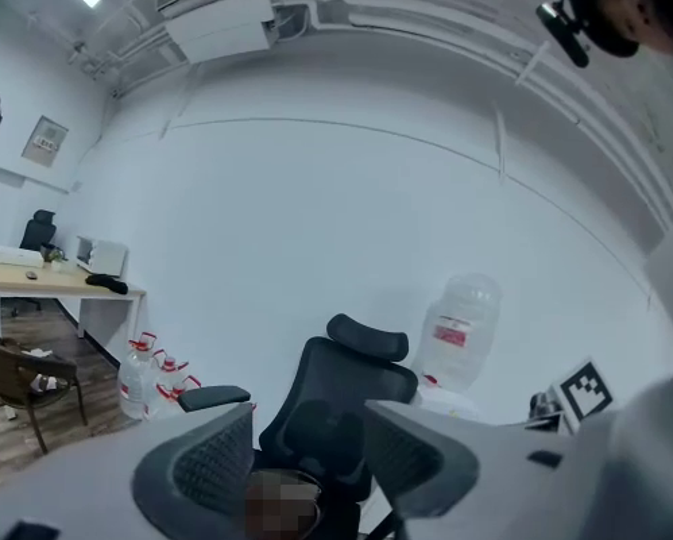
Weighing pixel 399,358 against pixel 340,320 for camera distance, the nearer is pixel 399,358.
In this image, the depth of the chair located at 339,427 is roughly 64.4 cm.
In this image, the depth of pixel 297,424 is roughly 64.7 cm.
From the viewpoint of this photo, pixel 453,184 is 108.8 cm away.
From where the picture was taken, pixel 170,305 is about 101.9 cm away.
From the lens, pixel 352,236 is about 105.0 cm away.
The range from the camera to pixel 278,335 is 96.7 cm.
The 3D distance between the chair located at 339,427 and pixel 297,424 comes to 16.6 cm.
